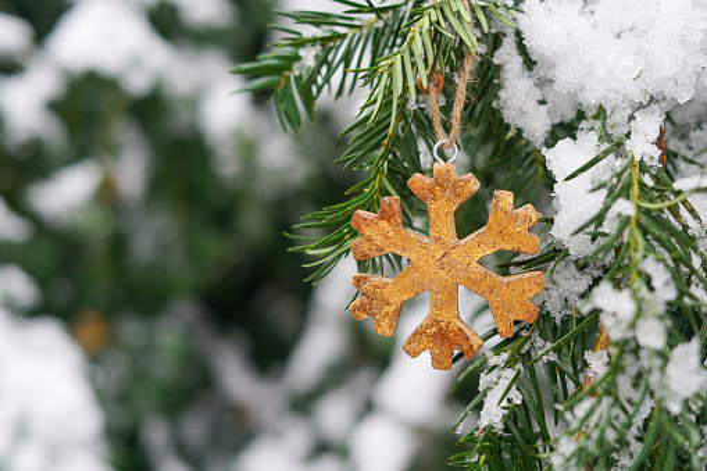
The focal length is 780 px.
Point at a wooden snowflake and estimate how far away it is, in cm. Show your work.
Position in the image: (445, 266)
Endpoints: (352, 304), (538, 239)
Size in the image = √((538 - 352)² + (304 - 239)²) = 197 px
Physical size ≈ 5.9 cm
Distance from the camera = focal length · physical size / size in the image = 780 · 5.9 / 197 = 23.4 cm
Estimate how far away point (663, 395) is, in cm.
16.5
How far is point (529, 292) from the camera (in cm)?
21.2
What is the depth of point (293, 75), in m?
0.278
